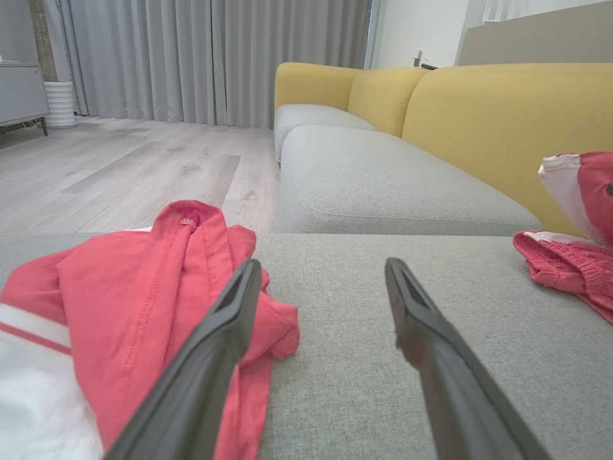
Using depth, how far is point column 216, row 26 from the yellow backrest located at column 551, row 109 in m? Round it. Reply in plain English.
Answer:
3.2 m
whats closer to the camera point column 45, row 131 or the yellow backrest located at column 551, row 109
Reply in plain English.
Answer:
the yellow backrest located at column 551, row 109
Tell me the distance between the camera and point column 76, row 191. Answer in m. Round it. Reply in plain English.
Answer:
Somewhere near 1.4 m.
